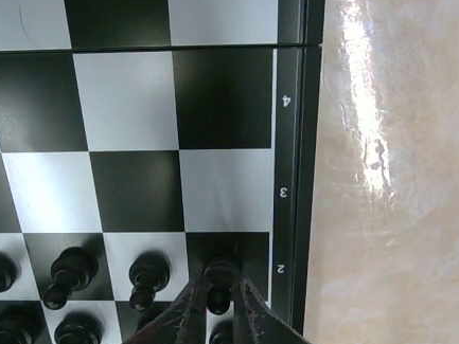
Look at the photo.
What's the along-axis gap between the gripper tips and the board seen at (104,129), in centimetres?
~3.5 cm
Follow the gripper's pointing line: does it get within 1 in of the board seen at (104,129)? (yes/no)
no
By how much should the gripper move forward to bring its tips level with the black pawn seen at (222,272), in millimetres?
~7 mm
